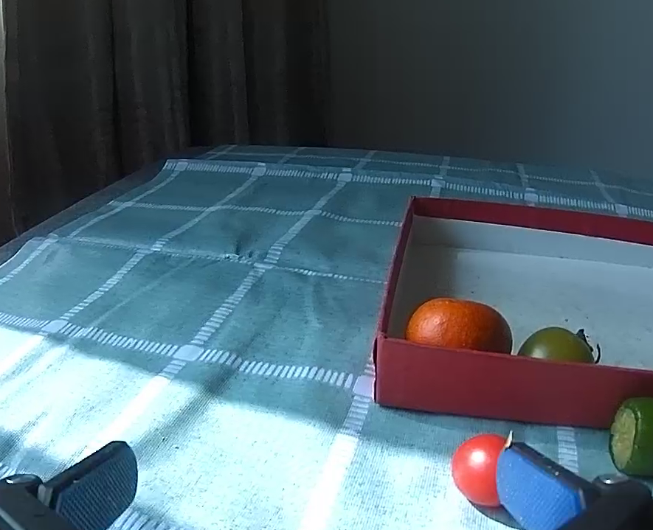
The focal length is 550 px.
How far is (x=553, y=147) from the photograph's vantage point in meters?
1.158

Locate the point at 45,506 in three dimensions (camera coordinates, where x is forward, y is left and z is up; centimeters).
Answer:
(8.3, 5.1, -4.3)

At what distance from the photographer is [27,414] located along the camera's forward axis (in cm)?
21.7

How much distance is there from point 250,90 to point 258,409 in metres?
1.073

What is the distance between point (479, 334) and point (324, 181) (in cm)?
35.0

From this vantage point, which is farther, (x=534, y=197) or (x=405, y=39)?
(x=405, y=39)

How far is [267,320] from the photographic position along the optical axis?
0.300 m

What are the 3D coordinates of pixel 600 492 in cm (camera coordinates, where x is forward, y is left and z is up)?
(8.9, -5.3, -4.2)

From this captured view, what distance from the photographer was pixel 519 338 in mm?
273

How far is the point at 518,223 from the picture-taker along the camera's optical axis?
372mm

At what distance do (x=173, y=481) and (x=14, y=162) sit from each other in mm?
661

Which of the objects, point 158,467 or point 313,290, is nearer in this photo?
point 158,467

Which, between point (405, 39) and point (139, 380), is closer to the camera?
point (139, 380)

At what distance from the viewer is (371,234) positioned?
41.5 cm

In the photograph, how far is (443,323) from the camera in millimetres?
219

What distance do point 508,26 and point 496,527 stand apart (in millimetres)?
1176

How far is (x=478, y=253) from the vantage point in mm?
373

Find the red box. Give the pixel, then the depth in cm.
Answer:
(553, 393), 20.5 cm
